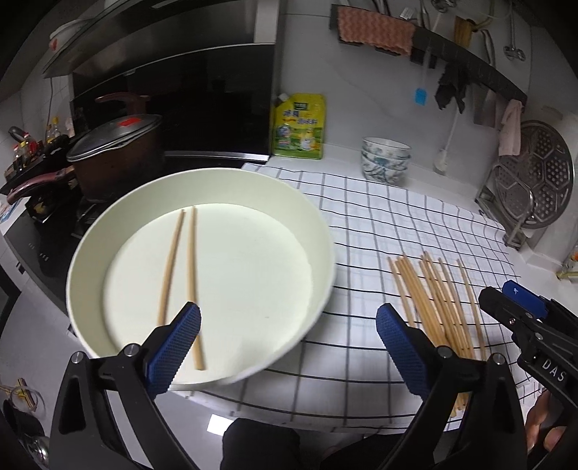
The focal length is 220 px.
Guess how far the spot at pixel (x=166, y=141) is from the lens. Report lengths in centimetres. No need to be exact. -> 52
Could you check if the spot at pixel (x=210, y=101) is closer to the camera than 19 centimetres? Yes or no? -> No.
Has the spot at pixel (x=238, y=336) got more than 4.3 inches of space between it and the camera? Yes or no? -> Yes.
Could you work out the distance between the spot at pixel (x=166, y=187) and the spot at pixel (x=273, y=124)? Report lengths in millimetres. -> 327
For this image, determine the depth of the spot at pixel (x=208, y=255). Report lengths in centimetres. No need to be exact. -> 25
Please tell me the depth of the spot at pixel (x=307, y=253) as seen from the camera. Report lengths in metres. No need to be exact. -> 0.26
